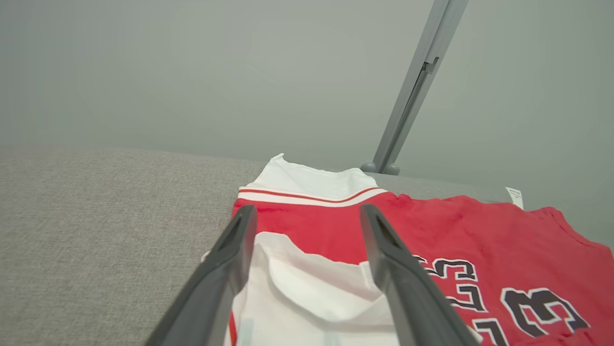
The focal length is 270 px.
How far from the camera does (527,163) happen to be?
2.446 ft

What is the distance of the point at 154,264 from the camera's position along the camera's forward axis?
0.179 metres

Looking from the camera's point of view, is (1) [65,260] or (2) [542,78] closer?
(1) [65,260]

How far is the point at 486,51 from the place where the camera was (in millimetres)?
574

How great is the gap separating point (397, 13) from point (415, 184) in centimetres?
35.5

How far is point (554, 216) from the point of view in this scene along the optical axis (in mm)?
334

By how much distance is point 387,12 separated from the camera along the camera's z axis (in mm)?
512

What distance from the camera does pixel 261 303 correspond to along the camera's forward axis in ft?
0.527

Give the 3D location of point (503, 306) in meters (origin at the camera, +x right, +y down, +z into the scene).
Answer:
(0.148, 0.100, 0.184)

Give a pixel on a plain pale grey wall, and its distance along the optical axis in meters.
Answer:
(185, 67), 0.522 meters

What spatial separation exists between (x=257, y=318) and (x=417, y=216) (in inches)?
7.28

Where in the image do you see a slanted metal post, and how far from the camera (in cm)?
[418,77], 59.5 cm

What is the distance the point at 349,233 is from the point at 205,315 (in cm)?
17.4

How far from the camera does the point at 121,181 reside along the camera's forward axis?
0.842 feet

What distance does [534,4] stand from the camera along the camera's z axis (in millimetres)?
527

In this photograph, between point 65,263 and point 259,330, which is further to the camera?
point 65,263

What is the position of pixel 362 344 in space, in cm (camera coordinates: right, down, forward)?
(3.2, 9.8, 14.4)

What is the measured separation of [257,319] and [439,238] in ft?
0.603
